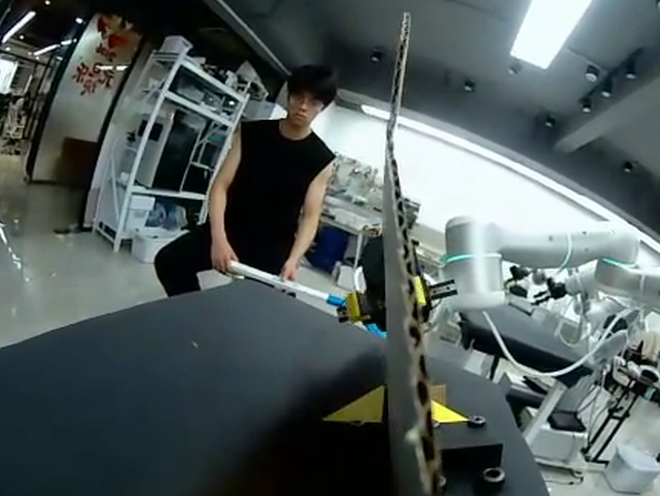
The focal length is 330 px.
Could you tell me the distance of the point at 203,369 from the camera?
0.386 meters

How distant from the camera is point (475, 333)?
3.950ft

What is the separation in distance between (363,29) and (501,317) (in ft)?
13.078

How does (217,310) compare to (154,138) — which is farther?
(154,138)

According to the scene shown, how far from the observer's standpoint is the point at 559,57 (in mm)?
2263

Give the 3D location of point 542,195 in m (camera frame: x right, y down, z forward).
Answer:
(3.313, -0.904, 4.303)

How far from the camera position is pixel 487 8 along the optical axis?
2199mm

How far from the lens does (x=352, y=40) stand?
406.7 centimetres

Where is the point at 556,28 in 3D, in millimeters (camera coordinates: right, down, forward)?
(1199, -1338, 1213)

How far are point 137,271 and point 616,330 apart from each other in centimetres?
348.9

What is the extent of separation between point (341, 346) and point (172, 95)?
275.2cm

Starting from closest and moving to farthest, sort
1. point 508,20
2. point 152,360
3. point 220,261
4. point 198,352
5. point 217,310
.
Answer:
point 152,360, point 198,352, point 217,310, point 220,261, point 508,20

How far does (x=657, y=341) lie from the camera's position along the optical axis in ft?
9.415

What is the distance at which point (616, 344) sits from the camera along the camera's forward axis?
1267mm

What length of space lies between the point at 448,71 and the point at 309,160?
3671 mm

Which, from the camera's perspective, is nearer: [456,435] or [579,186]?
[456,435]

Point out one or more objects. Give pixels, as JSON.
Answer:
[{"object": "panel", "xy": [398, 218]}]

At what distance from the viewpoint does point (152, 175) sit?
8.369 feet
